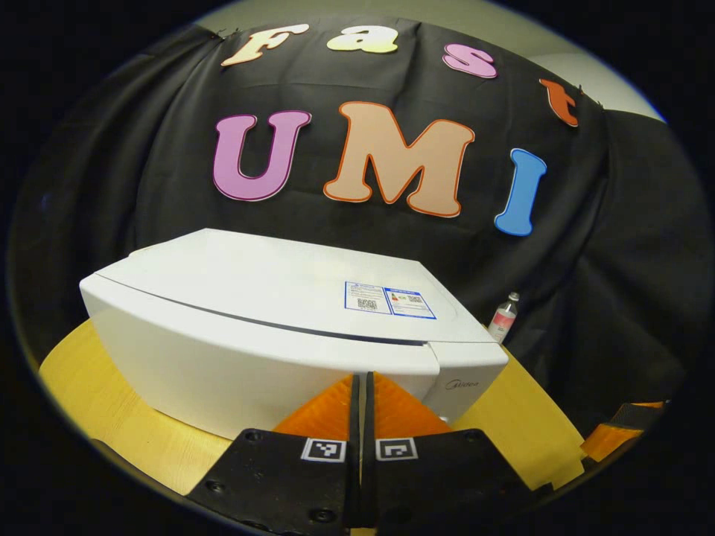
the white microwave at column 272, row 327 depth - 14.5cm
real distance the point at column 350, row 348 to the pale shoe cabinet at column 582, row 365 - no pale shoe cabinet in view
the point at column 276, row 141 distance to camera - 51.0cm
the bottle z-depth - 48.2cm
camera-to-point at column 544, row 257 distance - 55.4cm
